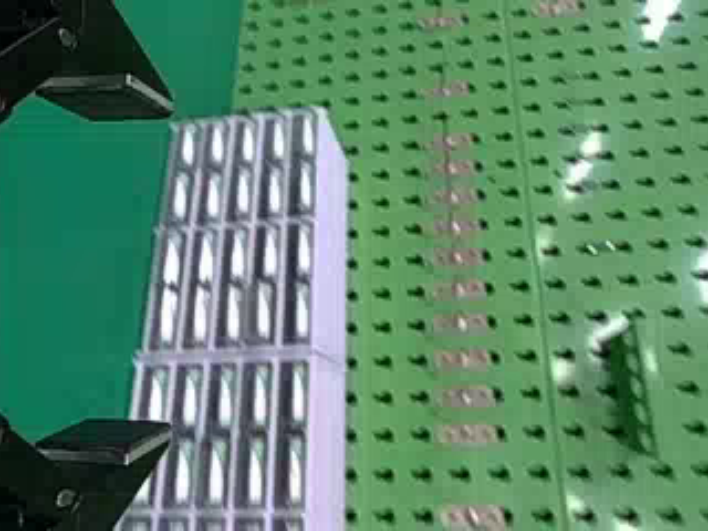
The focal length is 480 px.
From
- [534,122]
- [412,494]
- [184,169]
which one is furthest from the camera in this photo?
[534,122]

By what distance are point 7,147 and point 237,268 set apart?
249mm

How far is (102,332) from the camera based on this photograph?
53.9cm

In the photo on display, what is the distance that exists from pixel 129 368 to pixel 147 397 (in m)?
0.04

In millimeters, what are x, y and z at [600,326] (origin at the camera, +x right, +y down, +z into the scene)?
(336, 83, 625)

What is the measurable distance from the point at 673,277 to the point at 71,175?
74.9cm

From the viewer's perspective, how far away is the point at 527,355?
2.122 feet

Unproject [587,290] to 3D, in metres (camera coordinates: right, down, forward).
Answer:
(0.327, 0.036, 0.643)

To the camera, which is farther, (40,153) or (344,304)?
(344,304)

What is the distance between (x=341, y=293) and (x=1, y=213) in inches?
15.43

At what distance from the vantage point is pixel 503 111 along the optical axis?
0.77 metres

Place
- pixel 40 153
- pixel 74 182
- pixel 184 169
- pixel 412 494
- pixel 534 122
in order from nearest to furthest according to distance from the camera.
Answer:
pixel 40 153, pixel 74 182, pixel 412 494, pixel 184 169, pixel 534 122

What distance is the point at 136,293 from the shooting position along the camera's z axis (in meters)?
0.60

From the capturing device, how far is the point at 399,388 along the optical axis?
659mm

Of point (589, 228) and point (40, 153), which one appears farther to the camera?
point (589, 228)

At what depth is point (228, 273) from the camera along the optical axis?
60.3 cm

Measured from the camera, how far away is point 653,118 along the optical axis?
704mm

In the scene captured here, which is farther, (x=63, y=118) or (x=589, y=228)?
(x=589, y=228)

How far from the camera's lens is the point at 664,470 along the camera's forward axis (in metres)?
0.56

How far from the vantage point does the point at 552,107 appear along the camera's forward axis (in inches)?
29.40

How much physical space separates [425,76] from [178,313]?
0.56 metres

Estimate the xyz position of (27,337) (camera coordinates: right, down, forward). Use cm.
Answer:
(-29.3, 6.5, 45.1)

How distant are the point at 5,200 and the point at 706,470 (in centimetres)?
81.3
